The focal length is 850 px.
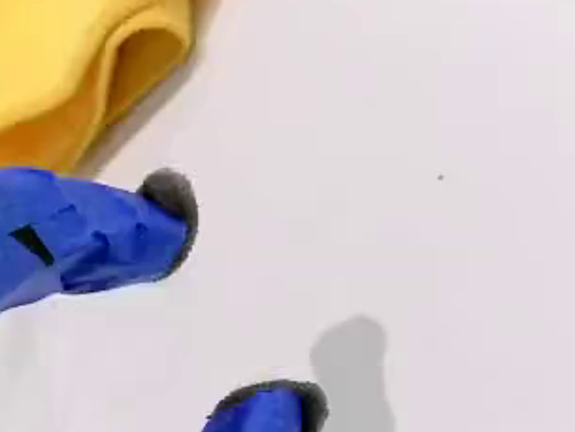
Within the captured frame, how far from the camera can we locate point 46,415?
0.877 ft

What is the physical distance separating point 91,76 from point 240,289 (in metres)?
0.091

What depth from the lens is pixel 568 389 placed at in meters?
0.151

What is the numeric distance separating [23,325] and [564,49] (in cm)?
19.8

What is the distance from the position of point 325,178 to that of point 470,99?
0.042 m

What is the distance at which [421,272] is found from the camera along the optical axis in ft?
0.592

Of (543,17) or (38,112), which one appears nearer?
(543,17)

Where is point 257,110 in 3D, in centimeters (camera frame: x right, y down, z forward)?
(-0.8, -2.8, 23.2)

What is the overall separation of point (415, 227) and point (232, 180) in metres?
0.065

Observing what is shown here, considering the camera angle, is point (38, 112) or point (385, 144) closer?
point (385, 144)

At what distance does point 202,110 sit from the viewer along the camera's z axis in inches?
9.78

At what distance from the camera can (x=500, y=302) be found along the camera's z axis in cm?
16.5

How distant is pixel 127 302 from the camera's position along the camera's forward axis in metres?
0.252

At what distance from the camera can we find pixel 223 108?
0.796 feet

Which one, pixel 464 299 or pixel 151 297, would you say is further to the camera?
pixel 151 297

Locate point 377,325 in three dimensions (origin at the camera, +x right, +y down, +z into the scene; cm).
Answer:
(2.0, 2.4, 18.5)

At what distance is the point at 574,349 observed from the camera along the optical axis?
0.499 ft

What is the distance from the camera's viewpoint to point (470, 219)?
17.5cm

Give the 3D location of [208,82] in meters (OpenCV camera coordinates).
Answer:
(-0.022, -0.038, 0.249)

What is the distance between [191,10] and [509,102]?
0.119 m

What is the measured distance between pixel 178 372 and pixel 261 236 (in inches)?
1.74
